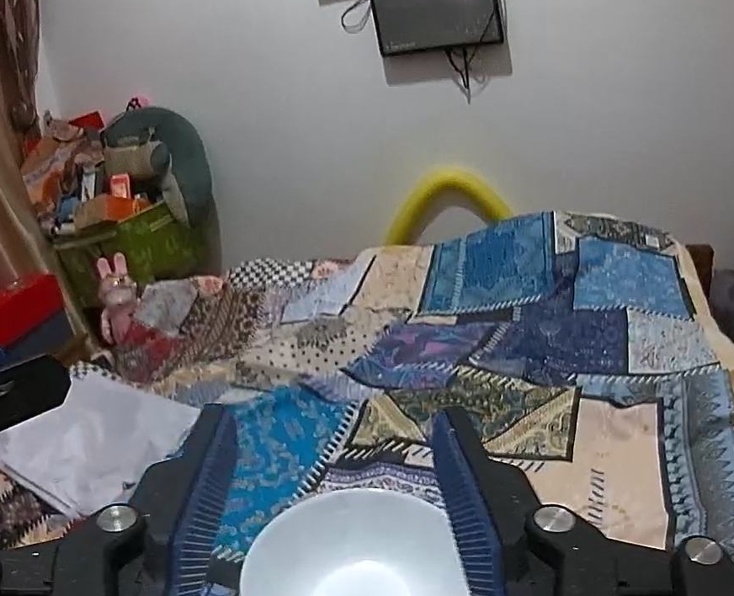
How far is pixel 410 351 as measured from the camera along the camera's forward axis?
70.5 centimetres

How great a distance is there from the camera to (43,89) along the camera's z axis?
193.3cm

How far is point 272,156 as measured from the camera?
186.1cm

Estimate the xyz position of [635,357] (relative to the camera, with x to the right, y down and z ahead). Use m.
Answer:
(0.352, 0.077, 0.615)

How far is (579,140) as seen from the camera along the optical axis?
1547 millimetres

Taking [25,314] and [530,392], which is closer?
[530,392]

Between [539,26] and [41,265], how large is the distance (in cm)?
191.6

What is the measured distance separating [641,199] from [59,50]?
8.126 feet

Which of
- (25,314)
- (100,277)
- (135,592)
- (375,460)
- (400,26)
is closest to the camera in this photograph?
(135,592)

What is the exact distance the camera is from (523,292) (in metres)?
0.870

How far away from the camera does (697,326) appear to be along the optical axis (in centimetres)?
65.1

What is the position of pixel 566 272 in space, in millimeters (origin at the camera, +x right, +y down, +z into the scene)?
(338, -43, 834)

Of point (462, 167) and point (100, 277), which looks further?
point (462, 167)

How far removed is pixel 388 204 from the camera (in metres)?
1.827

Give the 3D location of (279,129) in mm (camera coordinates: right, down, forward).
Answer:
(-315, -615, 1809)

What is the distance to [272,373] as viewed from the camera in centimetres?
82.3

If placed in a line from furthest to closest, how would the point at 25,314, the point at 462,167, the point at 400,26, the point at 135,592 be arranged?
1. the point at 462,167
2. the point at 400,26
3. the point at 25,314
4. the point at 135,592

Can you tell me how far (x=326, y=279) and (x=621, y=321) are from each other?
27.32 inches

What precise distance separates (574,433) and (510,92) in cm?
135.0

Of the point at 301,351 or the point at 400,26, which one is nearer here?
the point at 301,351

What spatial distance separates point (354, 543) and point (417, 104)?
1553mm

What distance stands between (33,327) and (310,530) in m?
1.072

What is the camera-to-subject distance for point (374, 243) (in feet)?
6.260
